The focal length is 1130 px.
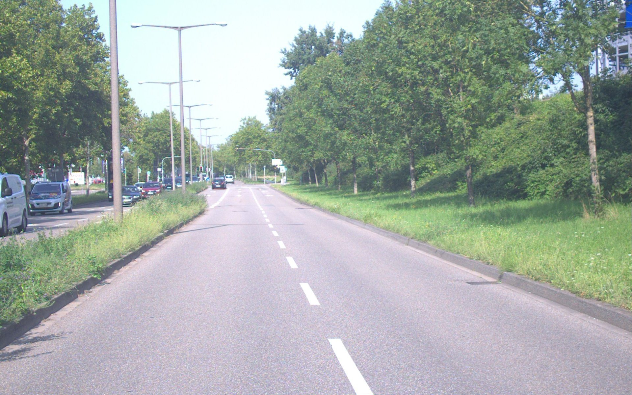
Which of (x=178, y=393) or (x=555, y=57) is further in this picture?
(x=555, y=57)

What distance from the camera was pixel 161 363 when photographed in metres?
9.64

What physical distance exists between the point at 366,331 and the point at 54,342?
3.14m

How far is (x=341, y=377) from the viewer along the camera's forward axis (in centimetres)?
899

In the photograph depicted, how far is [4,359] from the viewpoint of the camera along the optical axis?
9921mm

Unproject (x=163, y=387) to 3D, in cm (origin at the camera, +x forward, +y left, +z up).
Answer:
(852, 114, -146)

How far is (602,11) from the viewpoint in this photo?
24.6 metres

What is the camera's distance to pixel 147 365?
378 inches

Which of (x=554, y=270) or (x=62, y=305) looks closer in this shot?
(x=62, y=305)

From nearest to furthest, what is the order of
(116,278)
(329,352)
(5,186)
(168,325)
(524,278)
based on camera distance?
1. (329,352)
2. (168,325)
3. (524,278)
4. (116,278)
5. (5,186)

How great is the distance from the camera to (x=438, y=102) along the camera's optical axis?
4429 cm

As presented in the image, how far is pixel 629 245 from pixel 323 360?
10.3m

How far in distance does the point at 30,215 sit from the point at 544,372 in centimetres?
2932

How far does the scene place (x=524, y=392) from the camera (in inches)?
329

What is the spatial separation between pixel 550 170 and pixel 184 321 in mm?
33046

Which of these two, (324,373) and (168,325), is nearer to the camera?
(324,373)

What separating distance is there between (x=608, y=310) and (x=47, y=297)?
6.21 meters

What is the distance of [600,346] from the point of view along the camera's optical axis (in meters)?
10.6

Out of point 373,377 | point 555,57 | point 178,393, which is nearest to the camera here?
point 178,393

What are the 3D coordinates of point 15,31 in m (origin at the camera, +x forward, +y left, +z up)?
(54.00, 14.30, 7.72)

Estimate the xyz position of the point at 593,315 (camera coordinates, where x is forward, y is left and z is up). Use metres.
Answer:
(12.88, -3.20, -1.38)

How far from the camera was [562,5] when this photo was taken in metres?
25.3

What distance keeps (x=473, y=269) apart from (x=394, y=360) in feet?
32.8
